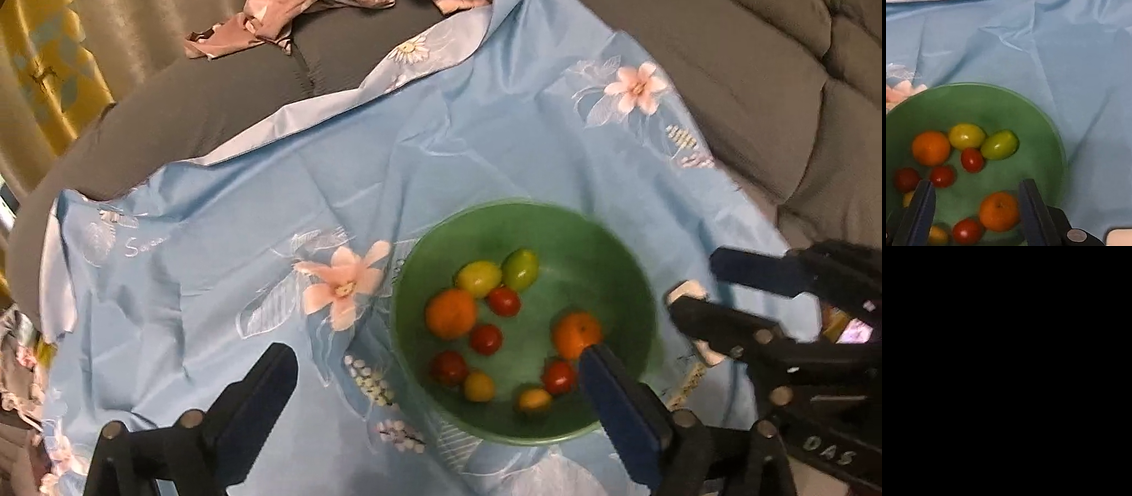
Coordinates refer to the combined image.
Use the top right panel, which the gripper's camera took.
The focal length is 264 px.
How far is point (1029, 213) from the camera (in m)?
0.098
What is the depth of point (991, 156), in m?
0.312
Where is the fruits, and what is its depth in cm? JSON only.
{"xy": [968, 168], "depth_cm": 30.7}
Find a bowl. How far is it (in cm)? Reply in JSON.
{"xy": [964, 120], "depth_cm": 33.1}
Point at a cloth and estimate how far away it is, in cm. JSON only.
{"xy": [1087, 64], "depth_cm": 42.8}
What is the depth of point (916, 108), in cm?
30.5
